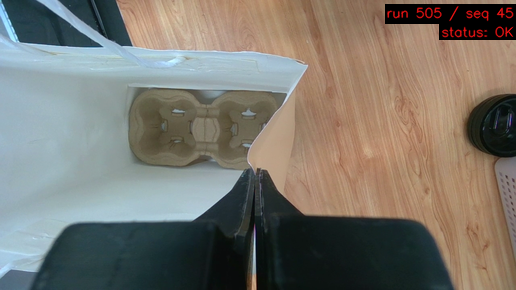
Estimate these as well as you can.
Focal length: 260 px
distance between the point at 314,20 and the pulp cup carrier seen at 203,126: 23 cm
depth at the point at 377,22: 38 cm
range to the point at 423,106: 40 cm
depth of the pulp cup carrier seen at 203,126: 37 cm
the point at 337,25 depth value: 38 cm
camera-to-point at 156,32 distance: 39 cm
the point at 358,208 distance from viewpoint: 42 cm
